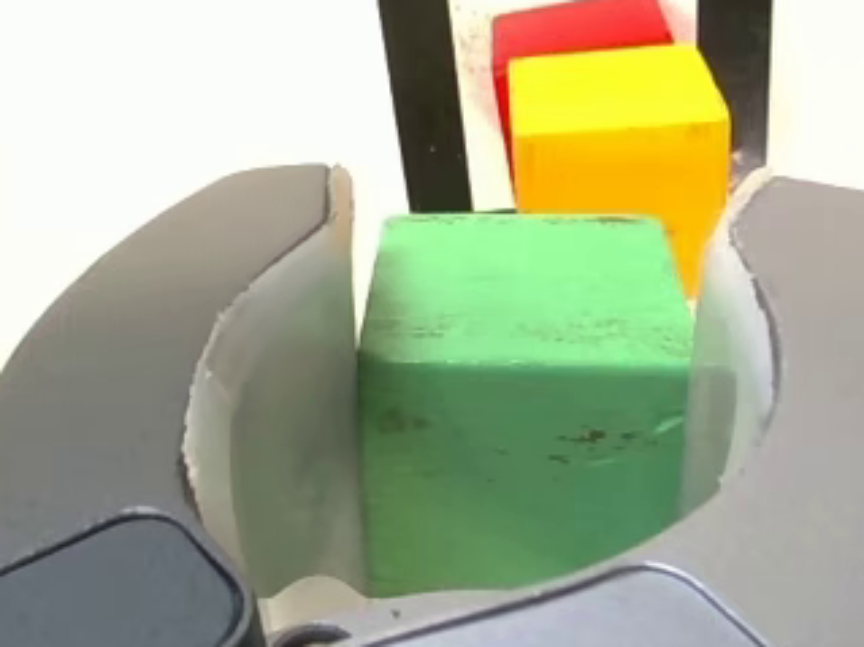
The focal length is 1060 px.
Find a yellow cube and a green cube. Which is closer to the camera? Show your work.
Yellow cube: pixel (624, 125), depth ≈ 19.8 cm
Green cube: pixel (486, 369), depth ≈ 11.5 cm
Comparison: 11.5 < 19.8
Closer: green cube
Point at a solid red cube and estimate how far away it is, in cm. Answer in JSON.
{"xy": [624, 17], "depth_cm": 25.2}
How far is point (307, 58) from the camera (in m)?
0.284
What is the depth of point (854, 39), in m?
0.263
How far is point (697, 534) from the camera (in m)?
0.064
